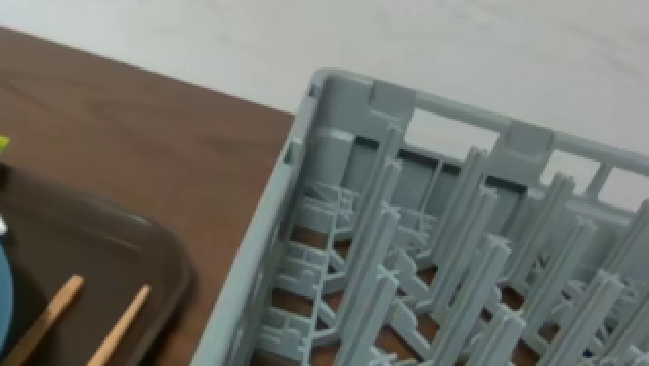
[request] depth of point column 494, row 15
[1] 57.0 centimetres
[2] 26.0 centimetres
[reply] [1]
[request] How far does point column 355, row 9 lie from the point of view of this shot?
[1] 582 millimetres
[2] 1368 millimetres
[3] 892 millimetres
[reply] [1]
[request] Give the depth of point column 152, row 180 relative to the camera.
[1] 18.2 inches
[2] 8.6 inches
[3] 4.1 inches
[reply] [1]
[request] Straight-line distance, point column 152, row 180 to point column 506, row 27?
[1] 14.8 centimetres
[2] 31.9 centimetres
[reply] [2]
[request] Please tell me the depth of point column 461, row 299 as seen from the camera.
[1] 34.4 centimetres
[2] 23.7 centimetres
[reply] [1]
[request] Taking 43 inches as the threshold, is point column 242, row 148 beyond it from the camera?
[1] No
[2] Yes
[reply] [1]
